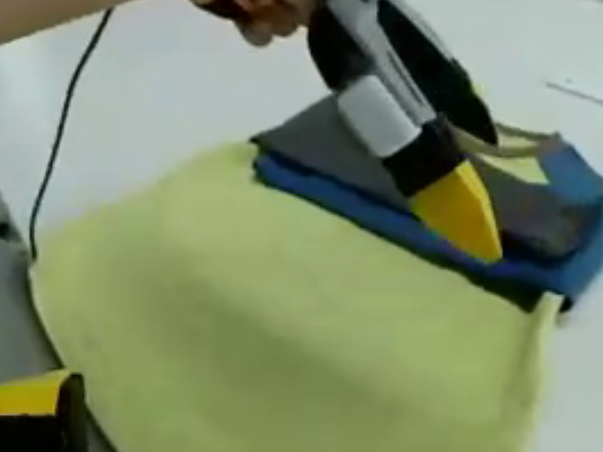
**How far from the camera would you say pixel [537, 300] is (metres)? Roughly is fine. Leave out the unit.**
0.28

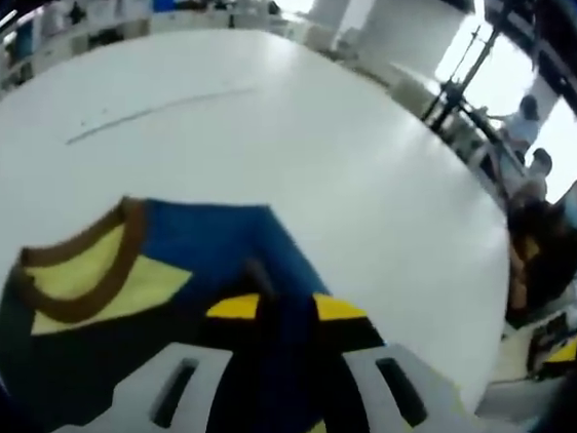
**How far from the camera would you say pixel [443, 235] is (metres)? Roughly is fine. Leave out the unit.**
0.24

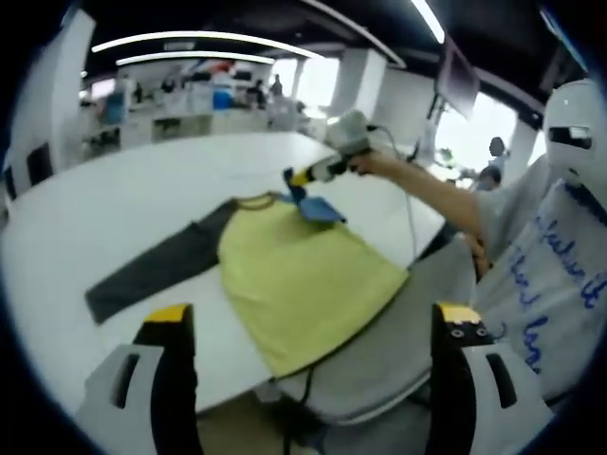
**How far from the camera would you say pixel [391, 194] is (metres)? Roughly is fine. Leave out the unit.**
0.84

